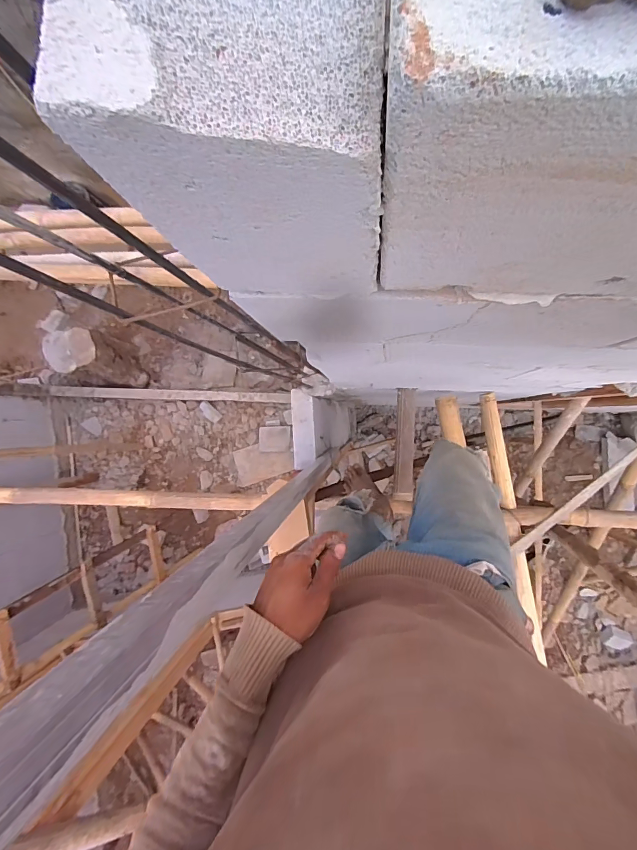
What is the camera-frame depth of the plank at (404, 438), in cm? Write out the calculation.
Edges: (407, 389), (403, 500)
Real span parallel to the image plane ~ 34.7 cm
Span in the image = sqrt((407 - 403)**2 + (500 - 389)**2) = 111 px
Focal length ~ 400 px
Distance from the camera = focal length * real span / span in the image = 400 * 34.7 / 111 = 125.0 cm
